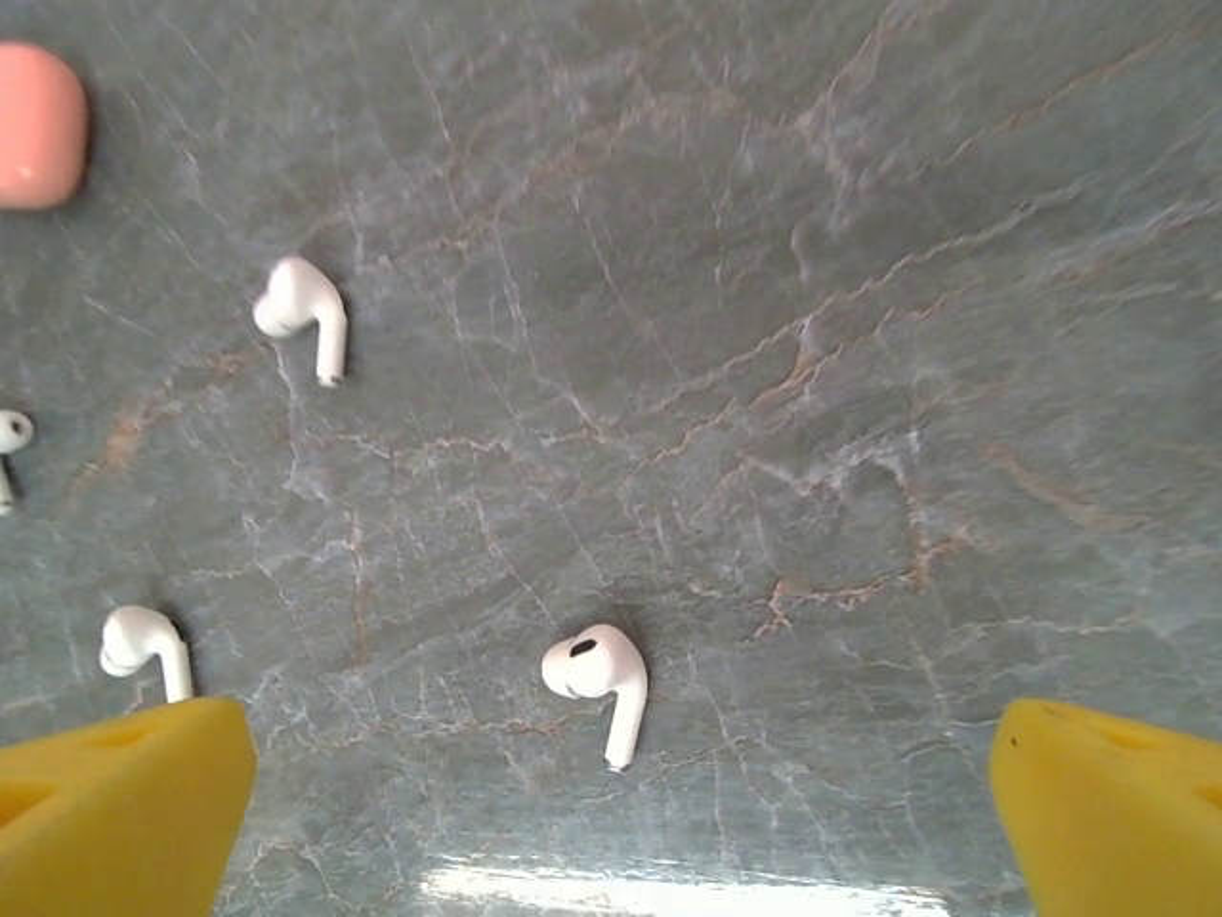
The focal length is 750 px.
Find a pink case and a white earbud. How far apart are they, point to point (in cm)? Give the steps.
Pink case: at (44, 115), depth ≈ 20.5 cm
White earbud: at (596, 663), depth ≈ 15.9 cm
Gap across the image ≈ 20.7 cm
Depth gap = 20.5 − 15.9 = 4.6 cm
Total distance = √(gap across the image² + depth gap²) = √(20.7² + 4.6²) = 21.2 cm
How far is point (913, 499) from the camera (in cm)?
15.4
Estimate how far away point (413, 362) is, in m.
0.189
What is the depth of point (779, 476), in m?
0.162
